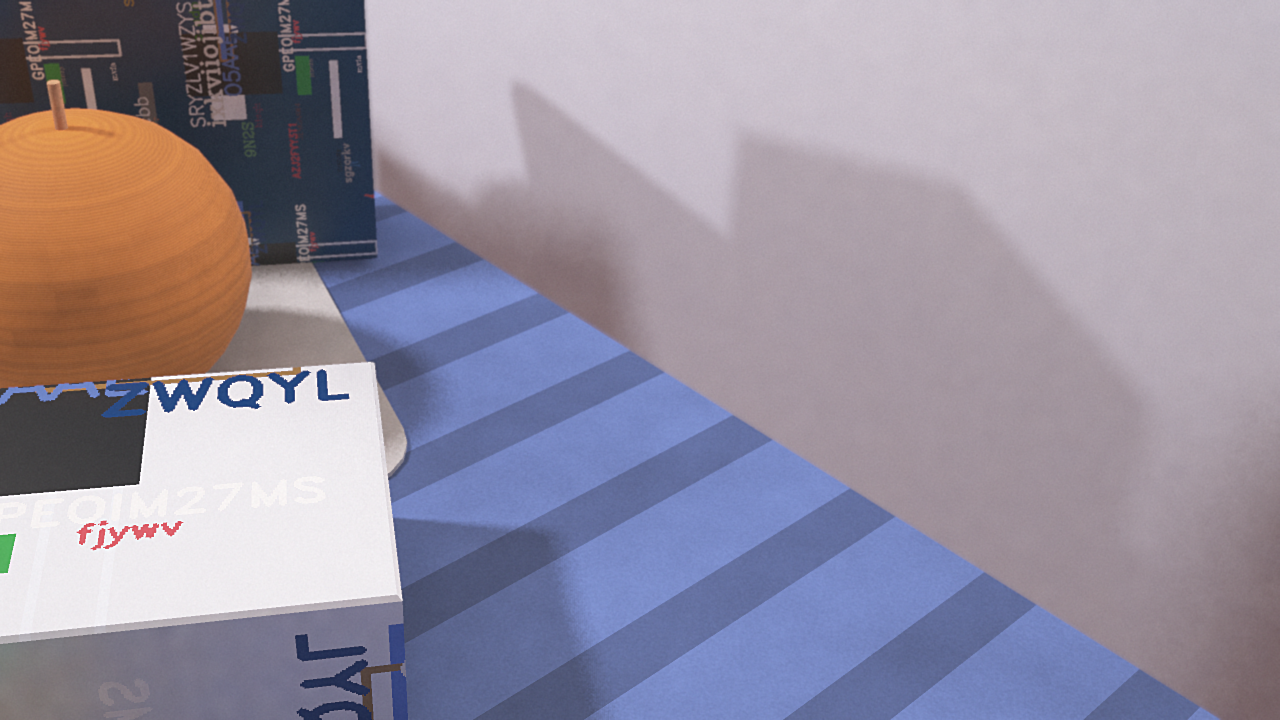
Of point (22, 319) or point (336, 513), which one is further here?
point (22, 319)

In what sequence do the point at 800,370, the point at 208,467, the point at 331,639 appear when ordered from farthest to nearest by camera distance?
the point at 800,370, the point at 208,467, the point at 331,639

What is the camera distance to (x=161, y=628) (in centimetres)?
21.6

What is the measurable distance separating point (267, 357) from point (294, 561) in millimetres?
128

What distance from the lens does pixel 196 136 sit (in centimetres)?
36.0

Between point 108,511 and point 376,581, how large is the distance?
1.92 inches

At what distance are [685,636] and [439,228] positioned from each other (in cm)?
72.5

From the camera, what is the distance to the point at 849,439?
744mm

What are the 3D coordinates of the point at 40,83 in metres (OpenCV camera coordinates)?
(-0.145, -0.067, 0.343)

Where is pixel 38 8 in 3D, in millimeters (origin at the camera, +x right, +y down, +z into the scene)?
(-141, -83, 334)

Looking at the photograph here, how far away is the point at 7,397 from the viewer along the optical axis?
262 millimetres

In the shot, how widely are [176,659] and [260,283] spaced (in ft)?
0.565

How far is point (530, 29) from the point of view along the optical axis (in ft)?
2.702

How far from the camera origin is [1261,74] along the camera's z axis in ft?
1.702

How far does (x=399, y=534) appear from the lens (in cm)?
29.6

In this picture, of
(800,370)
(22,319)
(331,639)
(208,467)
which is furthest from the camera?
(800,370)

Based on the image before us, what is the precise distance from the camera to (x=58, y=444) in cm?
25.1

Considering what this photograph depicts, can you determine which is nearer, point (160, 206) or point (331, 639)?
point (331, 639)

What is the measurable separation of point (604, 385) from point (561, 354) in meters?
0.017

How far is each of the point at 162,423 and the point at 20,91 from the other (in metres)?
0.131

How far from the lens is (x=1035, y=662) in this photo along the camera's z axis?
275 mm

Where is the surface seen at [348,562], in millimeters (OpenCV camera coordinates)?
(-47, 33, 229)

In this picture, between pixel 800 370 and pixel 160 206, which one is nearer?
pixel 160 206
